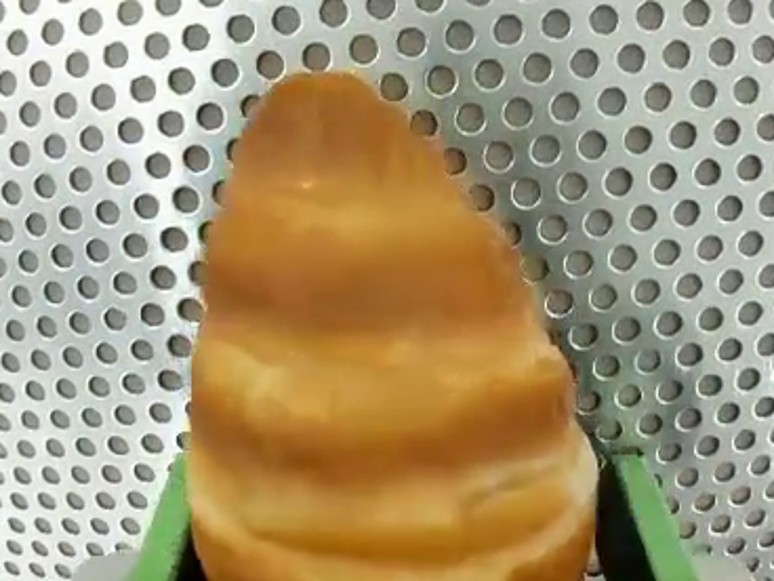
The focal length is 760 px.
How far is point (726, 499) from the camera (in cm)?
14.9
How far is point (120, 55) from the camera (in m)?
0.127
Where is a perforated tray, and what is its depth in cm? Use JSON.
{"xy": [707, 5], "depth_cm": 11.9}
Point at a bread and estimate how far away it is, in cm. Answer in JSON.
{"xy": [394, 464], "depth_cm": 9.8}
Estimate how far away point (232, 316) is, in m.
0.103
